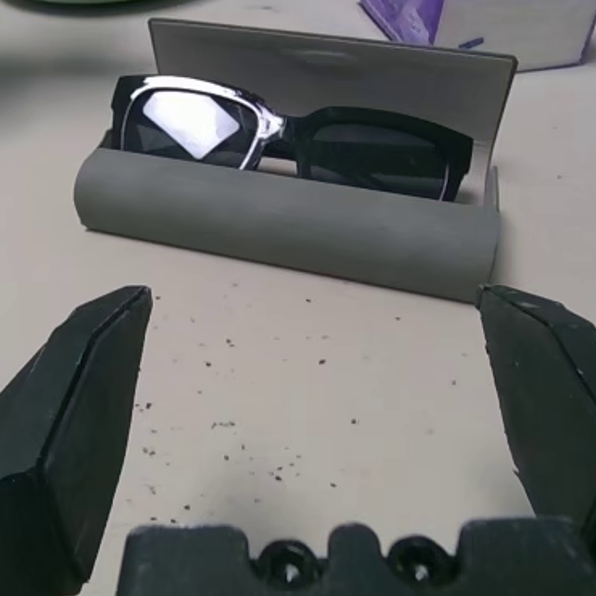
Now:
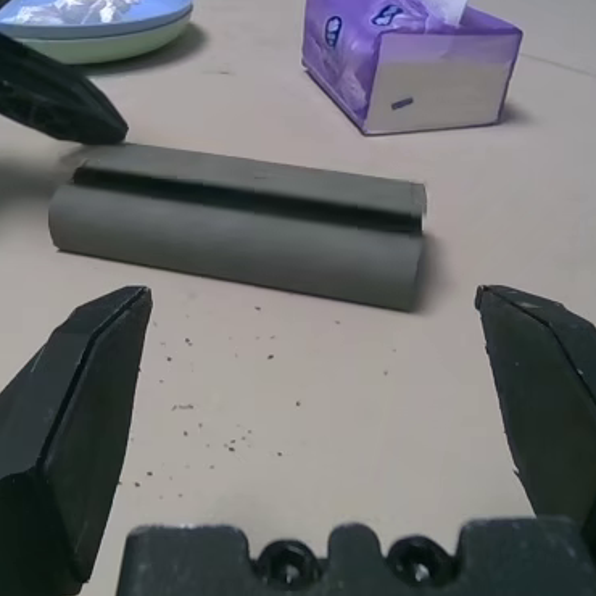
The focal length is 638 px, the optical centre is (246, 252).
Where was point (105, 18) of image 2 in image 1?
out of view
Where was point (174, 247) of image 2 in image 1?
[213, 228]
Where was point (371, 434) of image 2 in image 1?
[438, 461]
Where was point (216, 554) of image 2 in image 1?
on the gripper
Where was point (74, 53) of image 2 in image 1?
out of view
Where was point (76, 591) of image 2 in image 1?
on the gripper
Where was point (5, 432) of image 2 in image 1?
on the gripper
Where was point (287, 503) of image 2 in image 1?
hidden
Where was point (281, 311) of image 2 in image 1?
[333, 304]
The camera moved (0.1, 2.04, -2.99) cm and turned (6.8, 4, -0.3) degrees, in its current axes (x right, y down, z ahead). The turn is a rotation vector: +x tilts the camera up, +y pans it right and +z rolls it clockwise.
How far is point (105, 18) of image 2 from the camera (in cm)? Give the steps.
In image 1: out of view, so can't triangulate
Depth by eye ≈ 44.5 cm
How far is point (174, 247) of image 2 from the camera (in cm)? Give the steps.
In image 1: (213, 228)
Lens distortion: small
Without the rotation = (213, 228) rotated by (-6.8, -4, 0.3) degrees = (168, 304)
Disparity in y = 304 - 247 = 57 px
Pixels from centre = 304 - 252 = 52 px
Depth = (focal length * move down - pixels from centre * move ahead) / disparity = (638 * 2.04 - 52 * (-2.99)) / 57 = (1301.52 - (-155.48)) / 57 = 1457 / 57 = 25.6 cm
